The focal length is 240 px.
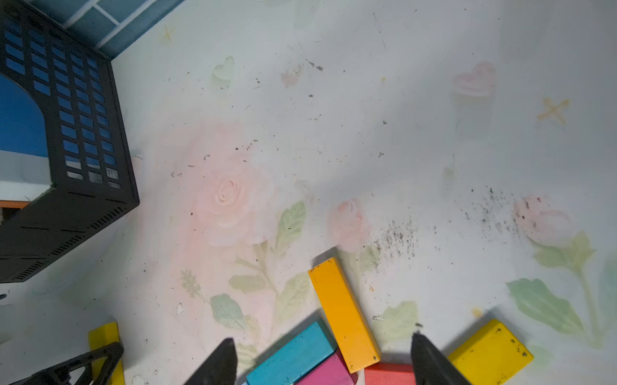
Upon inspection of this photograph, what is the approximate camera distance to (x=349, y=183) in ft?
0.822

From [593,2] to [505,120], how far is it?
0.121 meters

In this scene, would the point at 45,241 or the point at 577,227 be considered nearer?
the point at 577,227

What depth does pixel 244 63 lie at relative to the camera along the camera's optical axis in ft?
1.086

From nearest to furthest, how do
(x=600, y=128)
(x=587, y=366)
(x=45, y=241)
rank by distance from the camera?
(x=587, y=366), (x=600, y=128), (x=45, y=241)

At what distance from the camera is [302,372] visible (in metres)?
0.216

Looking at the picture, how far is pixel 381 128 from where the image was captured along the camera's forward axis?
9.91 inches

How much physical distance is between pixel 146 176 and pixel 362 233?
30.6cm

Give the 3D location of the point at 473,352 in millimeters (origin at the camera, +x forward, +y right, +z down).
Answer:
(177, 128, 115)

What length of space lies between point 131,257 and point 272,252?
8.22 inches

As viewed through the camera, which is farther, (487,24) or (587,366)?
(487,24)

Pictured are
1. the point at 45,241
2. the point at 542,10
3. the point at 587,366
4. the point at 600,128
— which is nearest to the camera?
the point at 587,366

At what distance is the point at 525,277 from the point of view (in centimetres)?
18.7

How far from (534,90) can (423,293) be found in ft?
0.640

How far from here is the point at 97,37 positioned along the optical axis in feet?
1.315

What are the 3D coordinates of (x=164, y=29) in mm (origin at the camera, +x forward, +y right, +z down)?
(398, -223, -235)

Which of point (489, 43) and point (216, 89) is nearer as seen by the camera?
point (489, 43)

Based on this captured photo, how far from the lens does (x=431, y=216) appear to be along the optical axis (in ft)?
0.719

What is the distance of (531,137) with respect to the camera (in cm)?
20.7

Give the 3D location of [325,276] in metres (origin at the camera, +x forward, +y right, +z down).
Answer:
(0.224, 0.016, 0.075)

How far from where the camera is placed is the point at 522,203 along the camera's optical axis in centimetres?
19.9

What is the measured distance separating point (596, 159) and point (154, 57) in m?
0.536
